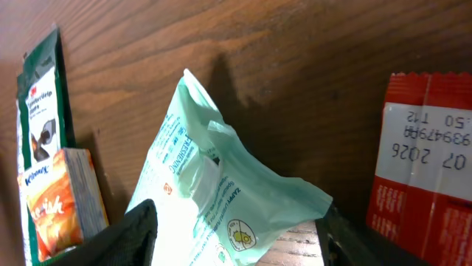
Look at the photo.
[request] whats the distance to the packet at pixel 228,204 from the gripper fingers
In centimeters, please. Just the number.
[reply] 0.6
